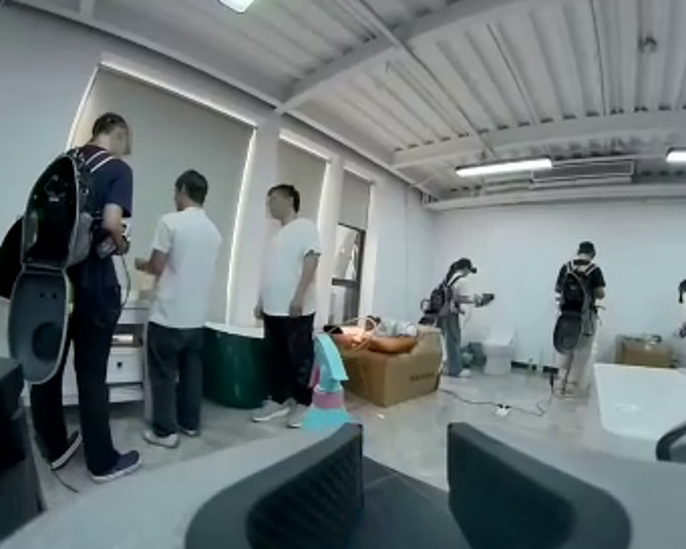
1. Say the depth of pixel [246, 171].
Around 3.07 meters.
2. How far do you reckon pixel [393, 495] is from pixel [246, 171]?
About 3.23 meters, straight-line.
3. Tell me how far into the scene pixel [433, 381] sits, measured from the camera.
Roughly 2.87 meters from the viewpoint.
